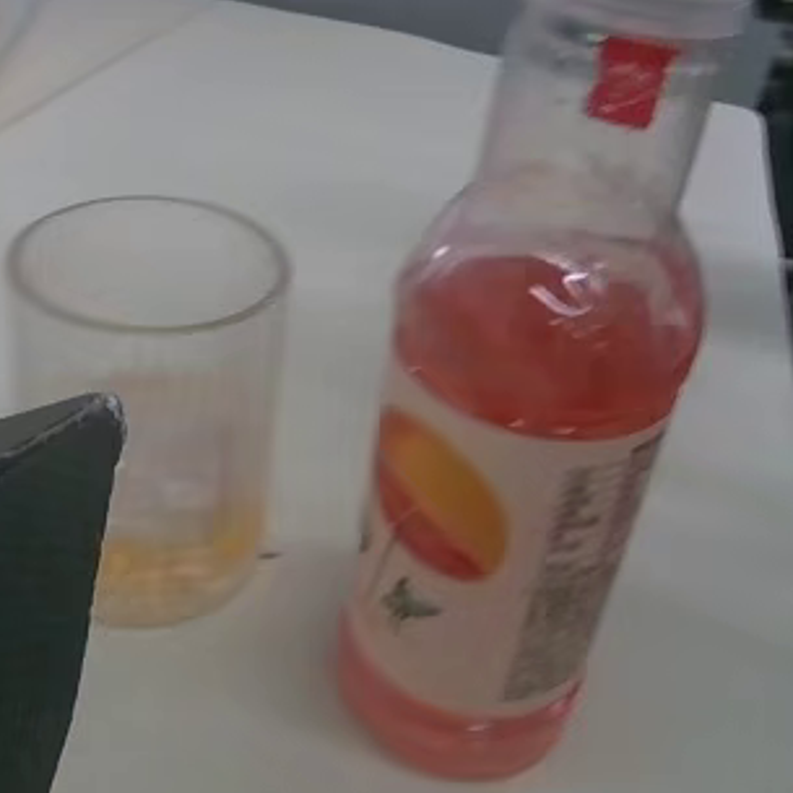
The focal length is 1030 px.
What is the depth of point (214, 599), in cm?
27.9
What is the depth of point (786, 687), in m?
0.277
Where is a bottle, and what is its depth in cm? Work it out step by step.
Pixel: (549, 297)
Edges: (404, 270), (689, 368)
Span in the image = √((689 − 404)² + (368 − 270)²) = 301 px
True span ≈ 5.9 cm
Depth = focal length × true span ÷ span in the image = 1030 × 5.9 ÷ 301 = 20.2 cm
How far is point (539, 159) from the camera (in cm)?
19.2
